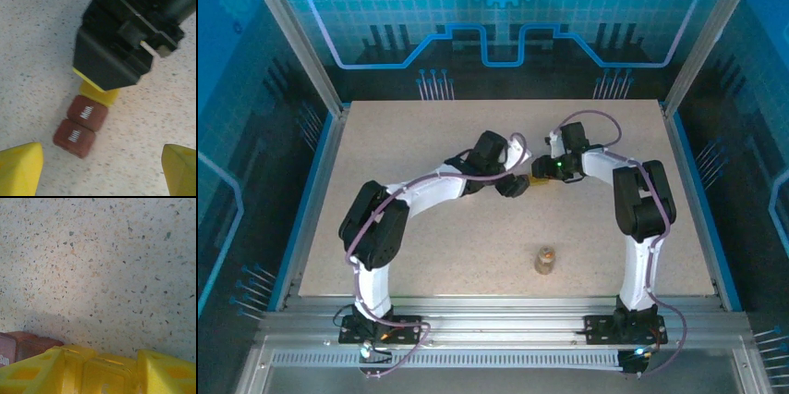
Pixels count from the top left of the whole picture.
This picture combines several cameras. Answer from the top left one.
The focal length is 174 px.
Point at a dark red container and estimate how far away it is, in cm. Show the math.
Position in the image: (83, 124)
Edges: (71, 104), (104, 121)
Size in pixels = sqrt((104 - 71)**2 + (121 - 104)**2) = 37 px
Actual size ~ 3.9 cm
Distance = focal length * actual size / size in pixels = 174 * 3.9 / 37 = 18.3 cm
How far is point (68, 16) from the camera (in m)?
0.251
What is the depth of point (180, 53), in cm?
22.2
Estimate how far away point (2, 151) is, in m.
0.078
